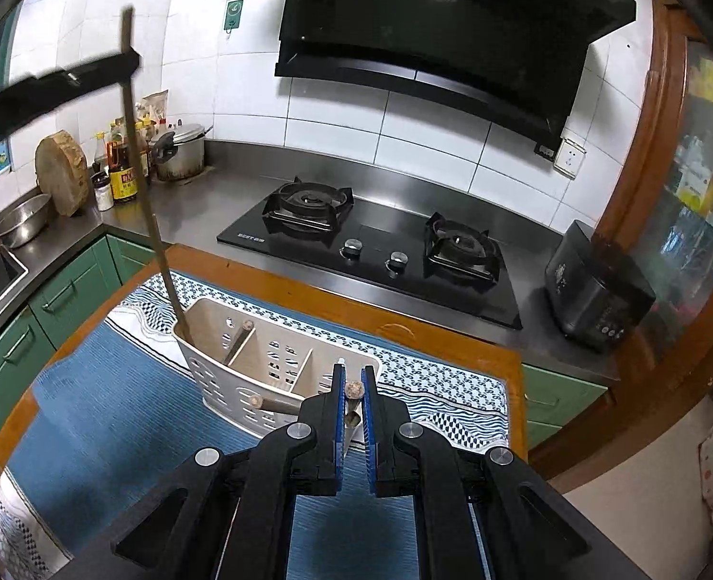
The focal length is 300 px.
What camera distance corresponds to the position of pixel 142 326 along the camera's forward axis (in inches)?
15.19

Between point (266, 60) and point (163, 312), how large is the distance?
0.895m

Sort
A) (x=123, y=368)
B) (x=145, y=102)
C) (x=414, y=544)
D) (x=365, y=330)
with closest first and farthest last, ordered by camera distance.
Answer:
(x=414, y=544), (x=123, y=368), (x=365, y=330), (x=145, y=102)

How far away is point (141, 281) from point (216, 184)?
0.552 metres

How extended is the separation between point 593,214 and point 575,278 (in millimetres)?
463

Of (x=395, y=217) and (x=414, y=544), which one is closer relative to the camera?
(x=414, y=544)

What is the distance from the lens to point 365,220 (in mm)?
840

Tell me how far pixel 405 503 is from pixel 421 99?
971 mm

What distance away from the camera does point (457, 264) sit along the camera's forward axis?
0.718 metres

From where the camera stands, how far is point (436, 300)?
620 mm

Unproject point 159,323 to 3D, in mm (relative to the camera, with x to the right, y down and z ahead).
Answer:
(-316, 52, 394)

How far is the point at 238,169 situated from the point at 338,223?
1.820ft

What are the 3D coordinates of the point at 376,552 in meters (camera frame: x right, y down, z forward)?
(0.024, 0.279, 0.220)

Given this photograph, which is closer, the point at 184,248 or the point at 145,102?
the point at 184,248

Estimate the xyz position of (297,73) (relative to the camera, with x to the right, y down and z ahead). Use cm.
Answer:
(-17.7, -67.7, 72.3)

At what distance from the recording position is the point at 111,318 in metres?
0.375

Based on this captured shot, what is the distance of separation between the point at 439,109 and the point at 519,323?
0.661 meters

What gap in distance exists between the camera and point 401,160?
35.12 inches

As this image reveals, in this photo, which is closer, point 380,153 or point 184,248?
point 184,248

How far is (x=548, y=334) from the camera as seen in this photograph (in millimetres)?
606

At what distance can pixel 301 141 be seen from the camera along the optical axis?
0.925 metres

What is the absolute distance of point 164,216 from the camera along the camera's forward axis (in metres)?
0.702

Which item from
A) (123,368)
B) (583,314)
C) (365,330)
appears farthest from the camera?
(583,314)
